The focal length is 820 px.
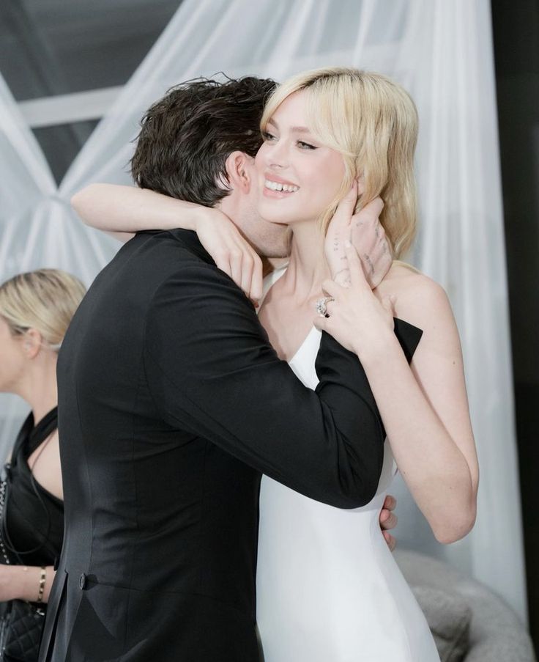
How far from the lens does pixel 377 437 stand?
1.06 meters

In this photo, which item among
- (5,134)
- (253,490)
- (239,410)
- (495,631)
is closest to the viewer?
(239,410)

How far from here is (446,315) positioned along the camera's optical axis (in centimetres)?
127

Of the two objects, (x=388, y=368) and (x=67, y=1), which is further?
(x=67, y=1)

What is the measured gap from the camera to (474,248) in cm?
237

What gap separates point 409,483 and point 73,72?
2.35 metres

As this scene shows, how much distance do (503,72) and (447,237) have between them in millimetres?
662

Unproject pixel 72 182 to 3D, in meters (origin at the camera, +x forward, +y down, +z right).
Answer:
(2.61, -0.47, -0.63)

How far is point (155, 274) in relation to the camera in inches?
43.0

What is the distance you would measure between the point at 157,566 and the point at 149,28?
2.25 metres

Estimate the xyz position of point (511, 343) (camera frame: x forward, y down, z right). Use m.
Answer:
(2.68, 0.04, 0.79)

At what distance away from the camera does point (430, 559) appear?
2463mm

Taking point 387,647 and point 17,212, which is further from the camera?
point 17,212

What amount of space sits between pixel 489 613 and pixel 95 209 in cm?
154

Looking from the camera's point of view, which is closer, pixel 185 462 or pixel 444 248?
pixel 185 462

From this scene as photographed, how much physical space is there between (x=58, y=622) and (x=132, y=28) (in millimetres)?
2254

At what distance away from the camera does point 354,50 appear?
239 cm

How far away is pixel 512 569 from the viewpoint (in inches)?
94.7

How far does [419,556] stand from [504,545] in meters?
0.25

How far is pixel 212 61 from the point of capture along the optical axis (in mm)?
2484

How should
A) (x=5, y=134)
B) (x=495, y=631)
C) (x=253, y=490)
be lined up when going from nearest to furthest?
(x=253, y=490)
(x=495, y=631)
(x=5, y=134)

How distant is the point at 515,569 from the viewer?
2406mm

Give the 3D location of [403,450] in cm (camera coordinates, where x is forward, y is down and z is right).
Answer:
(110, 16, 18)
